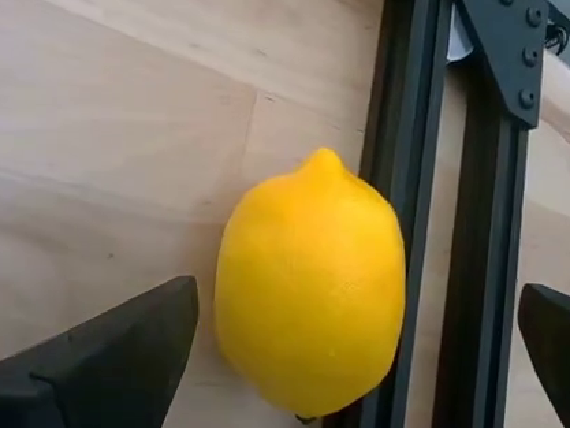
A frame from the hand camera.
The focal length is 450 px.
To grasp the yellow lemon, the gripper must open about 61 mm.
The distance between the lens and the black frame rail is 170 mm.
